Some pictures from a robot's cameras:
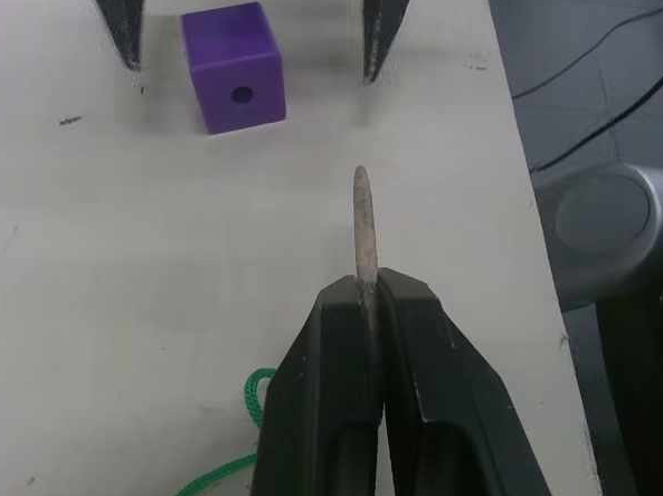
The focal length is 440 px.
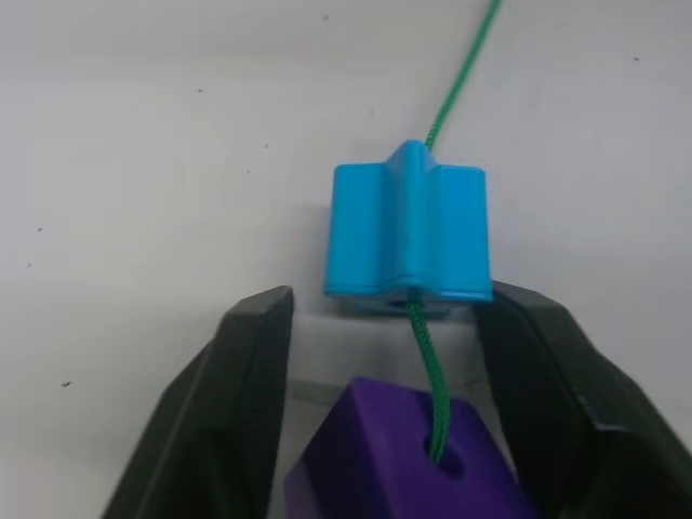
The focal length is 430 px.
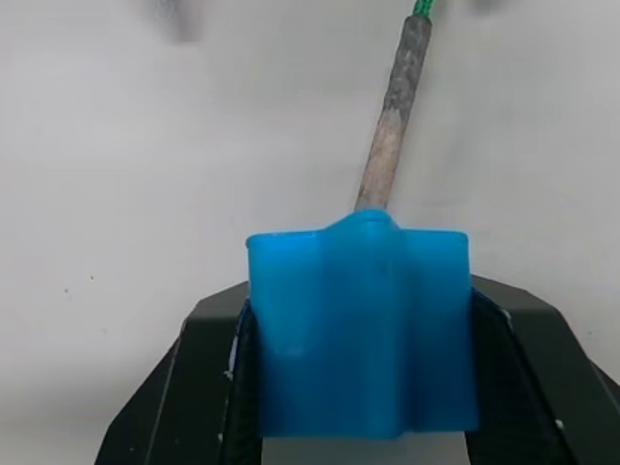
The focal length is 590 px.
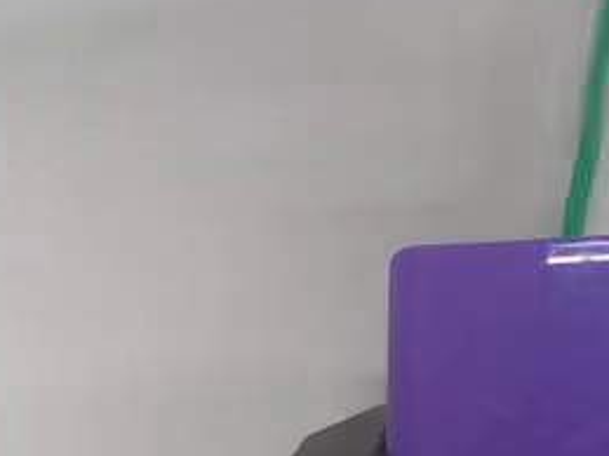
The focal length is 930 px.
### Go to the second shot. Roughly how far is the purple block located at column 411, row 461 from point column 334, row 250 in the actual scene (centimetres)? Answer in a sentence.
The estimated distance from point column 334, row 250 to the purple block located at column 411, row 461 is 4.2 centimeters.

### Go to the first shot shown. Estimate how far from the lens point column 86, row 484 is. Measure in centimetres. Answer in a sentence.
Seen from the camera, point column 86, row 484 lies at a depth of 10.1 centimeters.

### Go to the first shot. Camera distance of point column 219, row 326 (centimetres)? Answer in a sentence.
The distance between the lens and point column 219, row 326 is 11.9 centimeters.

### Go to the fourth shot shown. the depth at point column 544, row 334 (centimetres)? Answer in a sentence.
The depth of point column 544, row 334 is 8.0 centimeters.

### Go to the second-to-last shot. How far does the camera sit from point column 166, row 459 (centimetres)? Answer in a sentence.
Point column 166, row 459 sits 5.9 centimeters from the camera.

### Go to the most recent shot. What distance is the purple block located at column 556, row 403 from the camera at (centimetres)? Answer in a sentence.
From the lens, the purple block located at column 556, row 403 is about 7.6 centimeters away.

